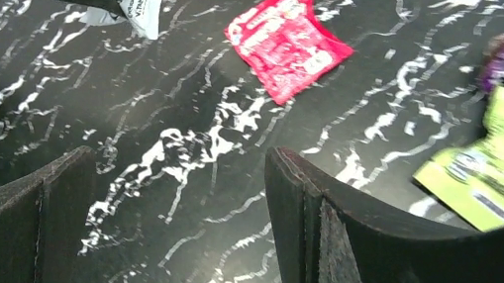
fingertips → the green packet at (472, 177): 24.6 cm
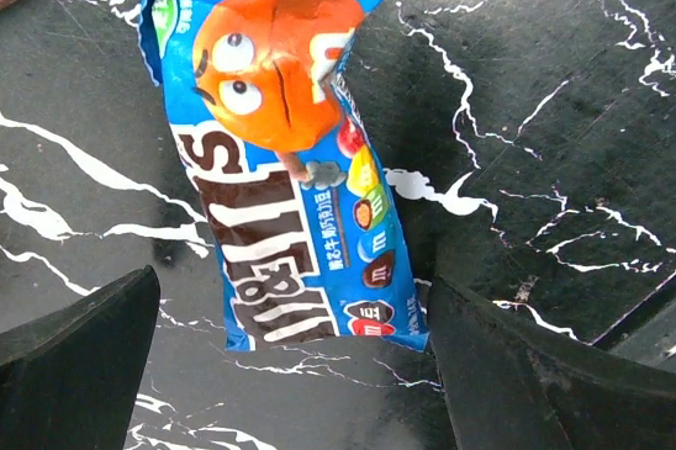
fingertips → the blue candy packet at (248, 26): 8.6 cm
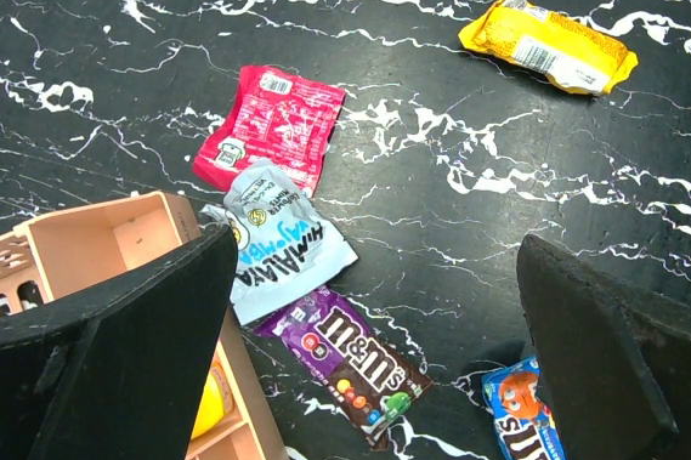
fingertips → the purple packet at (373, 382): 21.2 cm
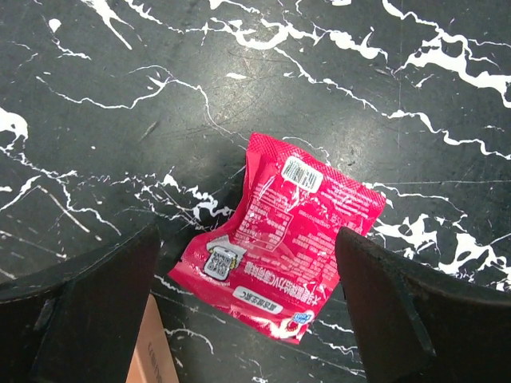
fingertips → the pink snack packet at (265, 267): 3.9 cm
